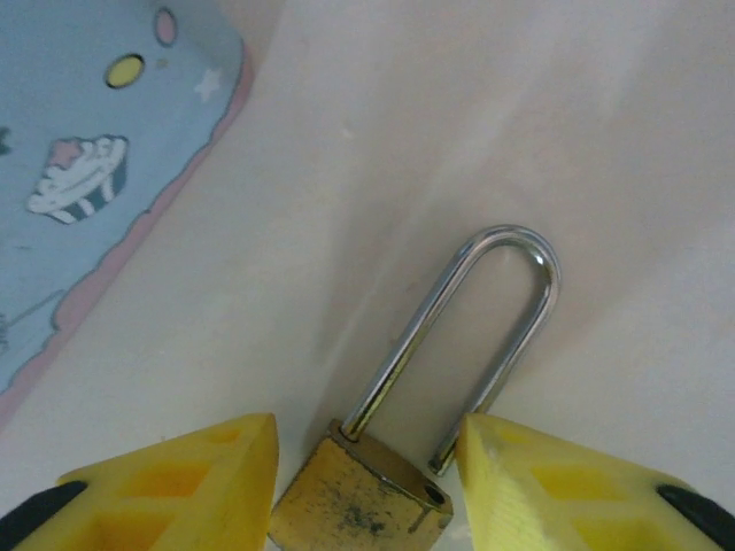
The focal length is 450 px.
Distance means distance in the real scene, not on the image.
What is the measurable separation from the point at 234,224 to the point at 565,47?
8.0 centimetres

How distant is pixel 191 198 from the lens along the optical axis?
0.326 ft

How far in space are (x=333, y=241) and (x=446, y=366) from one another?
3.7 cm

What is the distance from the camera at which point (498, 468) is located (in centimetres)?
6.9

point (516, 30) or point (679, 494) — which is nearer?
point (679, 494)

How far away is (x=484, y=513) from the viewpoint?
0.246ft

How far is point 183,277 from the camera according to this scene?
0.101 metres

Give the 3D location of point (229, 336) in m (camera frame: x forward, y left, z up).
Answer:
(0.101, 0.030, -0.014)

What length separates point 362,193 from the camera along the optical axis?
0.320 feet

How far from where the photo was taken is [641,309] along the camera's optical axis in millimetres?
96

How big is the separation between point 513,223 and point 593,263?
0.019m

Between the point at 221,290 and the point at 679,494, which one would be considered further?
the point at 221,290

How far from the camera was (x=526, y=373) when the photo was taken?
3.85 inches

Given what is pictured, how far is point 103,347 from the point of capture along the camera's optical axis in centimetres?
10.2

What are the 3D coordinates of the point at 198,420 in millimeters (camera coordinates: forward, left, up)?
(102, 38, -33)

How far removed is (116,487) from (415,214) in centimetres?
7.2
